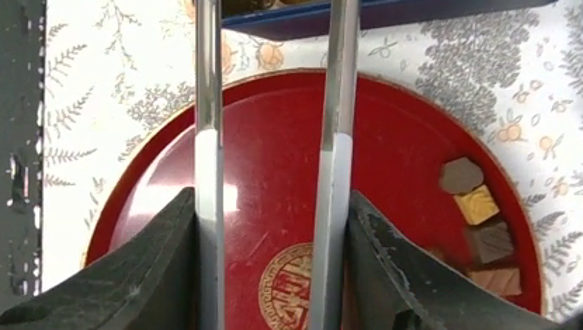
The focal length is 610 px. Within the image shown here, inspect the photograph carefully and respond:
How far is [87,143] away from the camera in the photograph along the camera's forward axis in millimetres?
413

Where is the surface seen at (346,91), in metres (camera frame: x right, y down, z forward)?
(0.011, -0.015, 0.126)

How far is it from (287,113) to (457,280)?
1.077 feet

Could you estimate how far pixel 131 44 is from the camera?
0.411m

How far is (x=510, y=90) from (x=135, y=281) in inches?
15.11

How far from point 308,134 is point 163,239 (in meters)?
0.312

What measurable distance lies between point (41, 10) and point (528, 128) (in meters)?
0.347

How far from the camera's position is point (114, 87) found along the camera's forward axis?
0.412m

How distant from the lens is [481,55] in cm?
42.1

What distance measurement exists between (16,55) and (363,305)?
37.8cm

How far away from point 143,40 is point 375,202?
0.194m

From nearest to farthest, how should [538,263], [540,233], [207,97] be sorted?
[207,97] < [538,263] < [540,233]

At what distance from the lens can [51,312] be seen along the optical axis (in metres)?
0.075

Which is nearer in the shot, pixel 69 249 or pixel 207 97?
pixel 207 97

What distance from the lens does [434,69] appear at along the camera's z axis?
0.420m

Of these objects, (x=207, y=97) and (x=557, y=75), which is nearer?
(x=207, y=97)

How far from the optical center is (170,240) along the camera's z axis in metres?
0.106

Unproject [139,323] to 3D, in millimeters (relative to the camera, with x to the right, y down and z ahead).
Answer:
(-19, 20, 76)

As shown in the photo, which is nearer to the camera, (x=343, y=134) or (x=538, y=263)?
(x=343, y=134)

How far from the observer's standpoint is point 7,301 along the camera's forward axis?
0.415 m

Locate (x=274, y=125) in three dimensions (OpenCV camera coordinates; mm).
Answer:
(-12, -27, 414)

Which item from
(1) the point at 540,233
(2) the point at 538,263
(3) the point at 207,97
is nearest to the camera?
(3) the point at 207,97

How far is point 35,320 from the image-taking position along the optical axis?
7.1 cm
